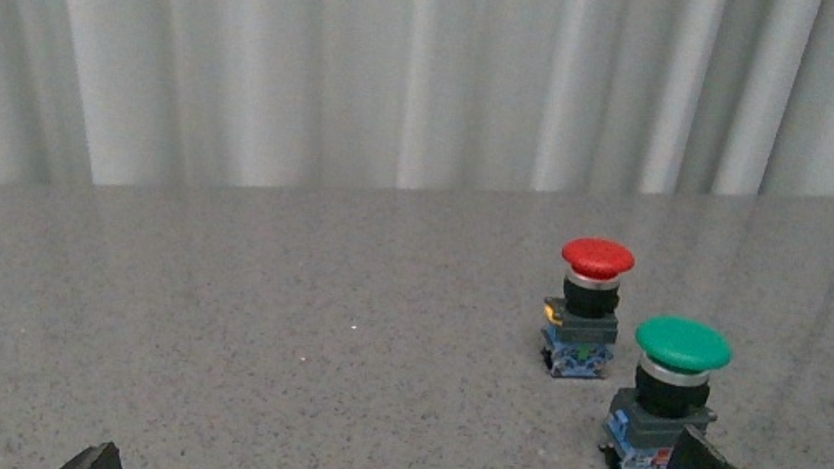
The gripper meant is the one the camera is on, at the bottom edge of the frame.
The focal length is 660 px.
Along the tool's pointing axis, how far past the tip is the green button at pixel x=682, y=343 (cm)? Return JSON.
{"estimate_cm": 16.0}

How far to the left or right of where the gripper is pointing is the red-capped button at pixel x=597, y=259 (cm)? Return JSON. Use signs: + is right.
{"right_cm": 13.9}

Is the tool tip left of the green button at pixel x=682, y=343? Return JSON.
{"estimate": true}

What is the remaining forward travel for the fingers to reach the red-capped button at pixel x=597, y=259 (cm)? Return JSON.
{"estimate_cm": 24.5}

